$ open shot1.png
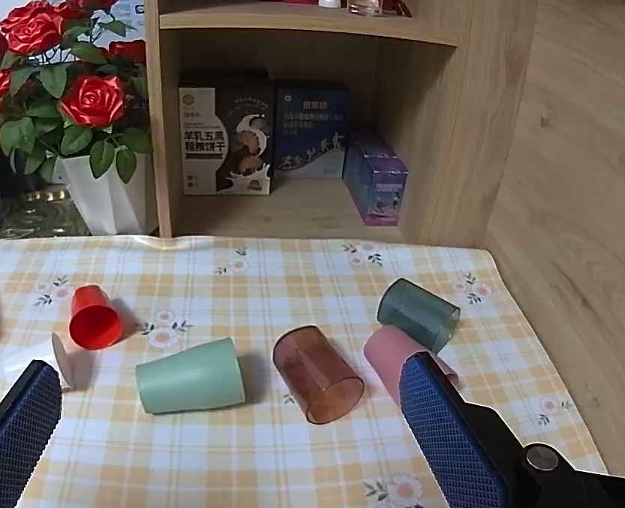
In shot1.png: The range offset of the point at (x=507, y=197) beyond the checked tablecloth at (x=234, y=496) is thirty-two centimetres.
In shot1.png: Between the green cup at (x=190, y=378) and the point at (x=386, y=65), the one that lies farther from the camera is the point at (x=386, y=65).
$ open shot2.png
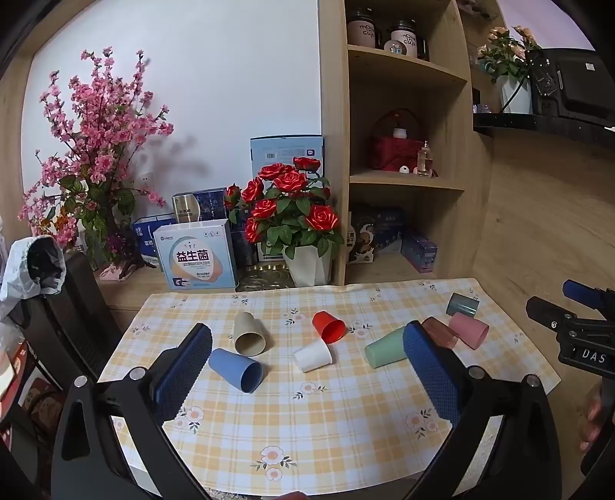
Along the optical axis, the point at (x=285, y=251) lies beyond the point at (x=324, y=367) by sixteen centimetres.
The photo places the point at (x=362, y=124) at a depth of eighty-three centimetres.
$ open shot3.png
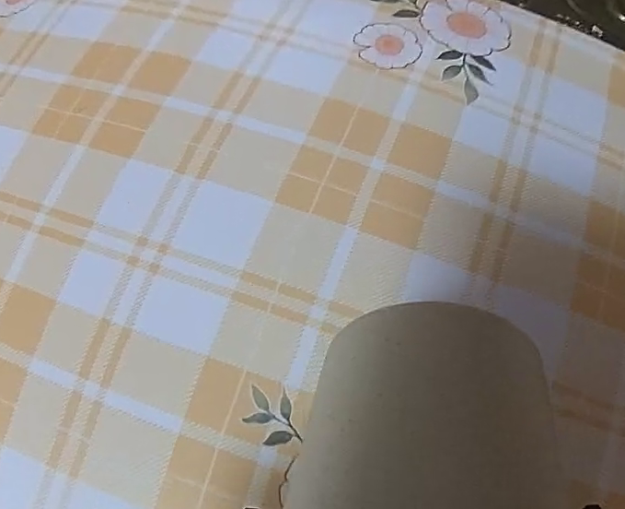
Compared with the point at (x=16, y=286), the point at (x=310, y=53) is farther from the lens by four centimetres.
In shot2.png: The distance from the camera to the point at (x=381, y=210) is ninety-five centimetres.
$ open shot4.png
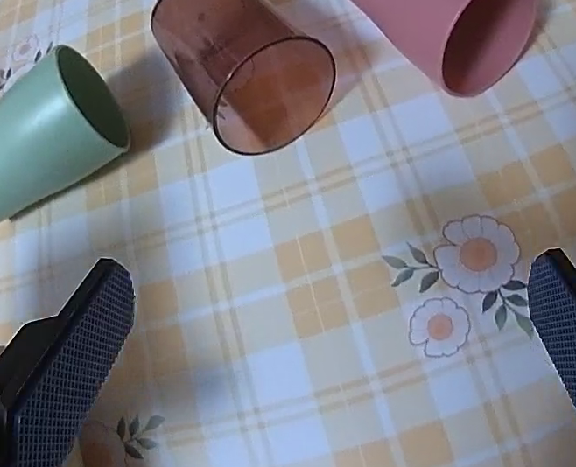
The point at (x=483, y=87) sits twenty-seven centimetres from the camera.
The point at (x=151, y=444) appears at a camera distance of twenty-five centimetres.
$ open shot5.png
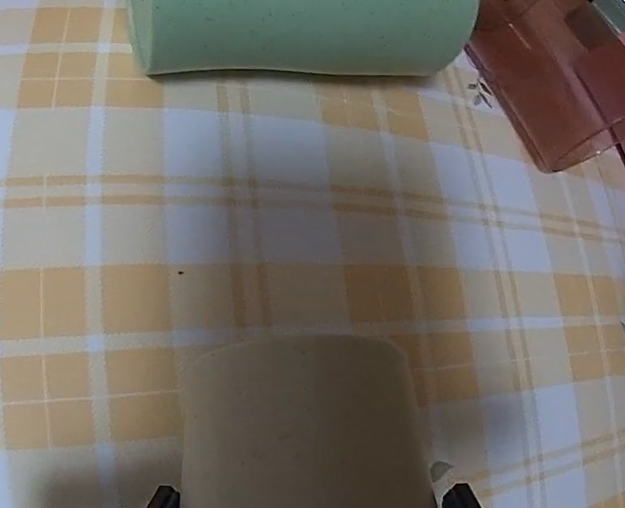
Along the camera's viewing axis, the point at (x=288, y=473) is nine centimetres out.
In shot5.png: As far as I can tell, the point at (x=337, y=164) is eighteen centimetres from the camera.
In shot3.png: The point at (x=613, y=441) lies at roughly sixteen centimetres from the camera.
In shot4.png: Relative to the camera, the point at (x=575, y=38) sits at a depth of twenty-six centimetres.
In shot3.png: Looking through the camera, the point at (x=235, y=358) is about seventeen centimetres away.
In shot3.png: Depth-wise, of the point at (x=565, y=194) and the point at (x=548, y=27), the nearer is the point at (x=565, y=194).
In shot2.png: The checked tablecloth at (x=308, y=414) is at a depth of thirty-seven centimetres.
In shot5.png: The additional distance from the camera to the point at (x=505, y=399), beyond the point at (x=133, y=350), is five centimetres.
